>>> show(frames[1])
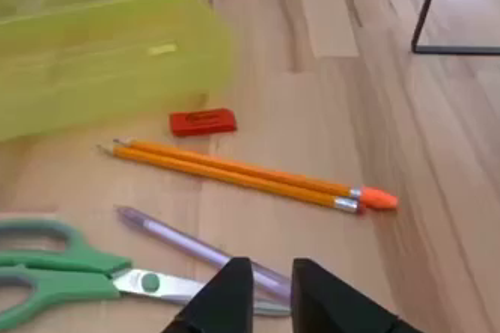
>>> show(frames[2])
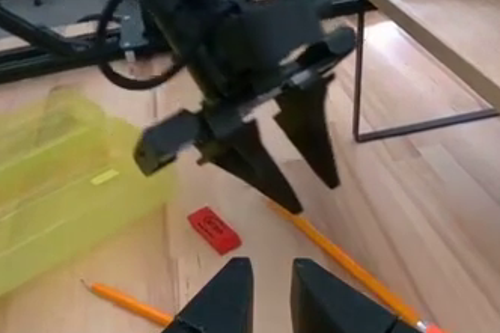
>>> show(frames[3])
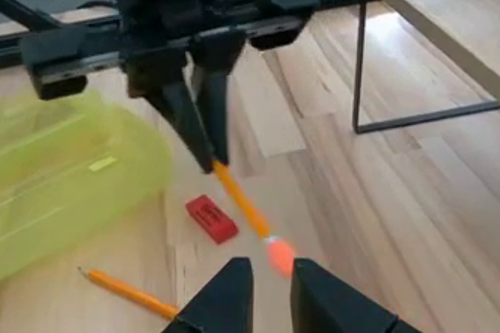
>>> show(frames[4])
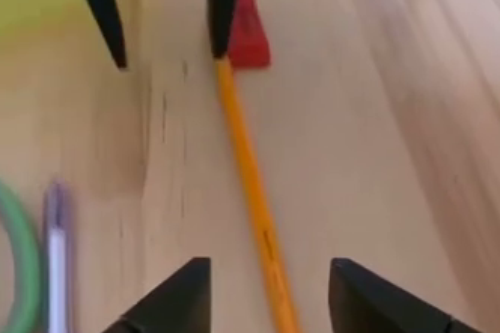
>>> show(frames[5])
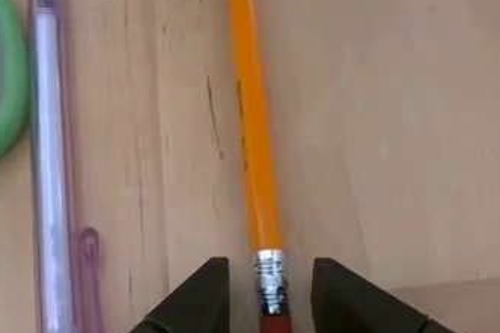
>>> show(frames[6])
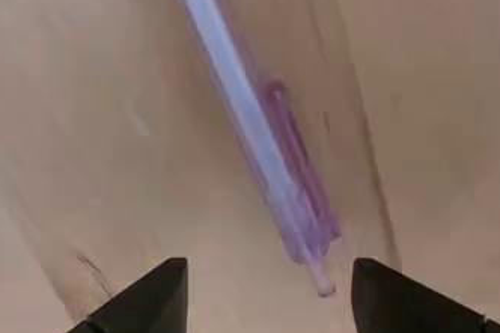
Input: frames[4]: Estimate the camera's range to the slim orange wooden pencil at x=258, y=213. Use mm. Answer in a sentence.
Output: The scene depth at the slim orange wooden pencil at x=258, y=213 is 180 millimetres.
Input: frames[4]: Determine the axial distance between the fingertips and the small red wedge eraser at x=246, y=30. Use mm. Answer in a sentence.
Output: The axial distance from the jaws to the small red wedge eraser at x=246, y=30 is 150 millimetres.
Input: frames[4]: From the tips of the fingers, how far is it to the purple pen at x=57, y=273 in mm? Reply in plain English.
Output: Straight-line range from the fingertips to the purple pen at x=57, y=273: 89 millimetres.
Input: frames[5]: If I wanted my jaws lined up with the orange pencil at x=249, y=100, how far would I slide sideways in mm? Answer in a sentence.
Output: The left-right offset of the orange pencil at x=249, y=100 with respect to the end effector is 6 millimetres to the left.
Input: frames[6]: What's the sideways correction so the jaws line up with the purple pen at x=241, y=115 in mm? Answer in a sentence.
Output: Lining my fingers up with the purple pen at x=241, y=115 takes a sideways move of 8 millimetres to the left.
